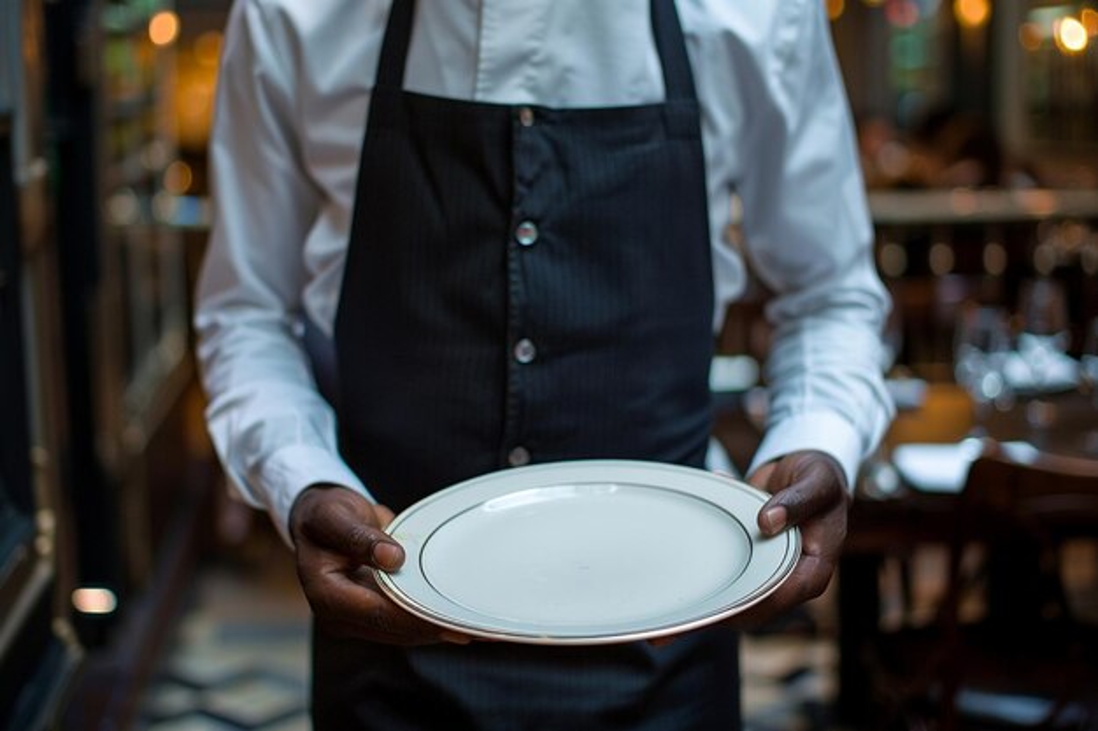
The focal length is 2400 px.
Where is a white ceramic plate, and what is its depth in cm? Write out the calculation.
Pixel: (588, 553)
Endpoints: (381, 574), (798, 546)
Size in the image = √((798 − 381)² + (574 − 546)²) = 418 px
True size ≈ 28.5 cm
Distance = focal length × true size ÷ size in the image = 2400 × 28.5 ÷ 418 = 163.6 cm
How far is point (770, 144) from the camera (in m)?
1.881
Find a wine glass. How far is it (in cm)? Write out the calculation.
Pixel: (983, 356)
Endpoints: (979, 305), (983, 419)
Size in the image = √((983 − 979)² + (419 − 305)²) = 114 px
True size ≈ 16.5 cm
Distance = focal length × true size ÷ size in the image = 2400 × 16.5 ÷ 114 = 347.4 cm
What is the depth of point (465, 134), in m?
1.797
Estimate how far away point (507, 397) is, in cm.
178.4
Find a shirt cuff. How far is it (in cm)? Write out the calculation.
Pixel: (812, 439)
Endpoints: (763, 439), (860, 444)
Size in the image = √((860 − 763)² + (444 − 439)²) = 97 px
True size ≈ 7.3 cm
Distance = focal length × true size ÷ size in the image = 2400 × 7.3 ÷ 97 = 180.6 cm
